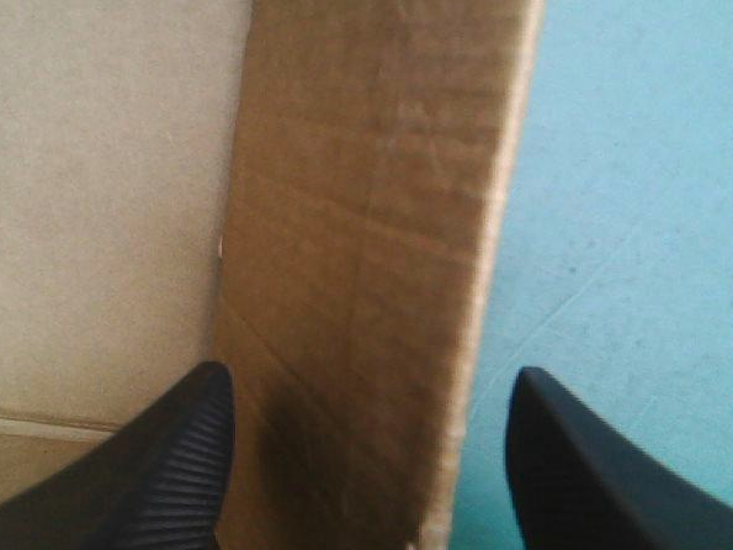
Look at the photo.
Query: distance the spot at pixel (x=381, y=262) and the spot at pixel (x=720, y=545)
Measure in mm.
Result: 55 mm
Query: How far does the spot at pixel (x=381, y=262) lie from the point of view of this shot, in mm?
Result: 95 mm
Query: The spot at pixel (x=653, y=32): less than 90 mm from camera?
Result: No
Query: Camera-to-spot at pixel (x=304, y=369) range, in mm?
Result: 117 mm
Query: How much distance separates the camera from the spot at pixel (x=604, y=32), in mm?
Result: 171 mm
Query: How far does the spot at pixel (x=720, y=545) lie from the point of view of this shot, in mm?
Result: 66 mm
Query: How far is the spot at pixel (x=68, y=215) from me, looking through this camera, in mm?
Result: 167 mm
